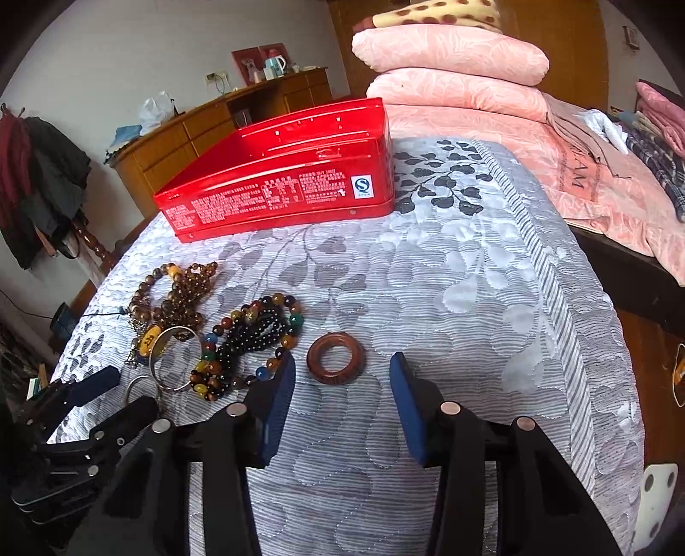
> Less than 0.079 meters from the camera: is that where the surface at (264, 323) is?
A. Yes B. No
B
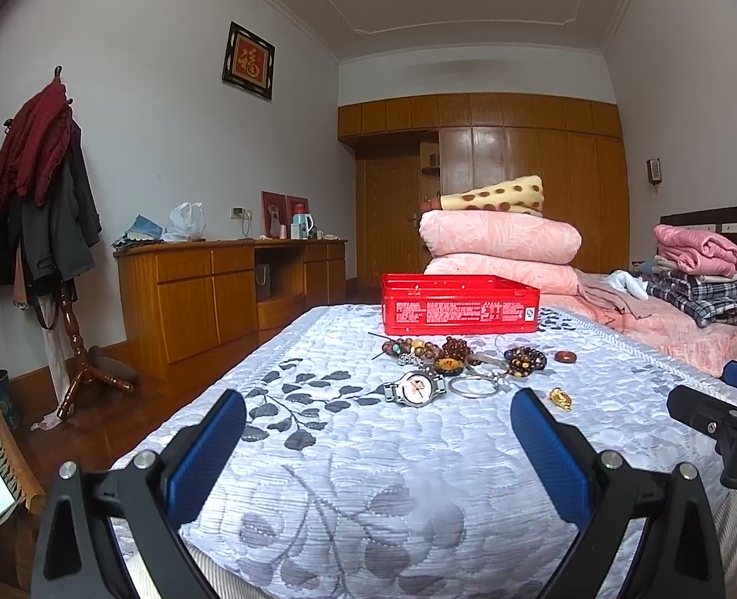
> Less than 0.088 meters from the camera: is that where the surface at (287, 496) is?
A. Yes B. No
B
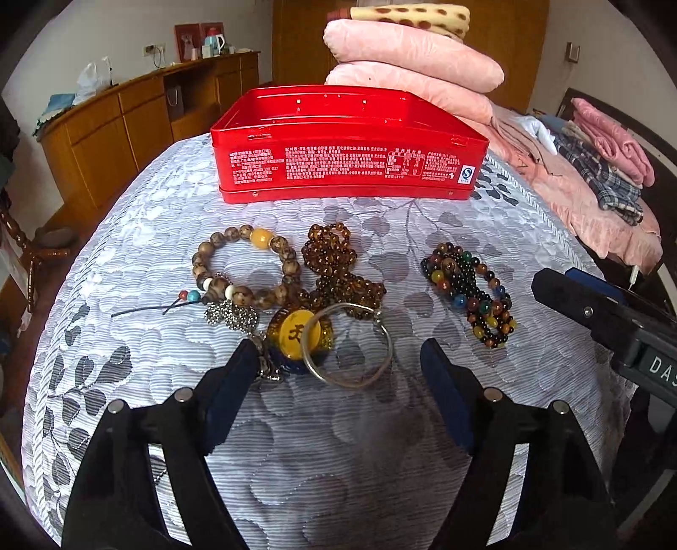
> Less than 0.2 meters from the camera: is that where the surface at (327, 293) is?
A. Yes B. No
A
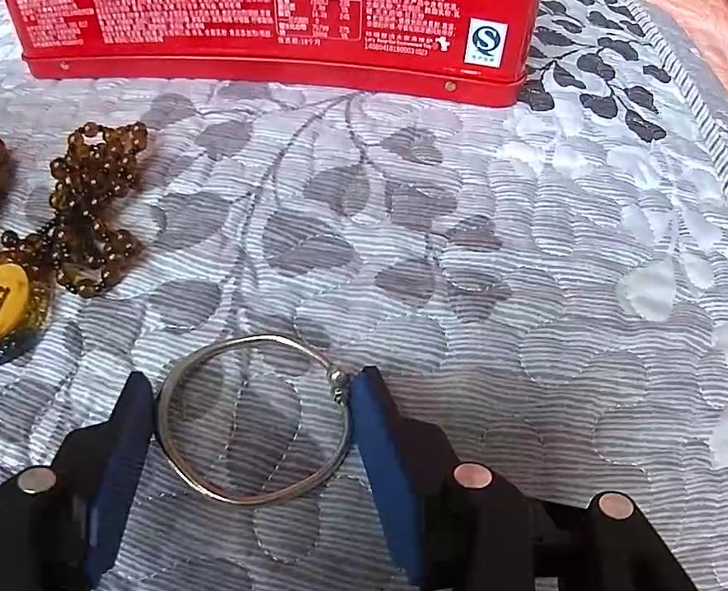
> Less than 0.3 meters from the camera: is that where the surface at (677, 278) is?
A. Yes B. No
A
